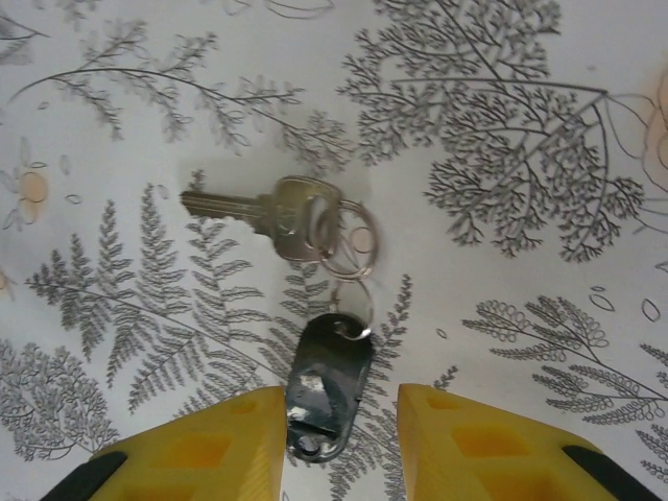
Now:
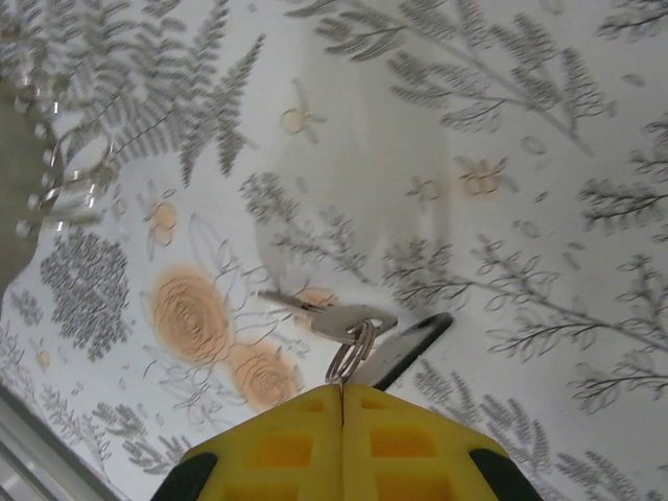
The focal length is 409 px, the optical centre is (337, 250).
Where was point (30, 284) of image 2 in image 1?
out of view
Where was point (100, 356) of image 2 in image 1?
out of view
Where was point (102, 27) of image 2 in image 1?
[220, 310]
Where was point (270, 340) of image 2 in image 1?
out of view
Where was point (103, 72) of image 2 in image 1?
[220, 360]
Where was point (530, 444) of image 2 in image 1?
out of view
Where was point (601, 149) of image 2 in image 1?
out of view
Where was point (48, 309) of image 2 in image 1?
out of view
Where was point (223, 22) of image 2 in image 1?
[399, 341]
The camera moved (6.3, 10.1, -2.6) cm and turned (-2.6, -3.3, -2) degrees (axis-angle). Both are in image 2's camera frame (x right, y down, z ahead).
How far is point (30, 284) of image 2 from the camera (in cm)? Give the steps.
In image 1: out of view, so can't triangulate
Depth: about 20.1 cm
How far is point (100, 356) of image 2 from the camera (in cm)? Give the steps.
In image 1: out of view, so can't triangulate
Depth: about 19.1 cm
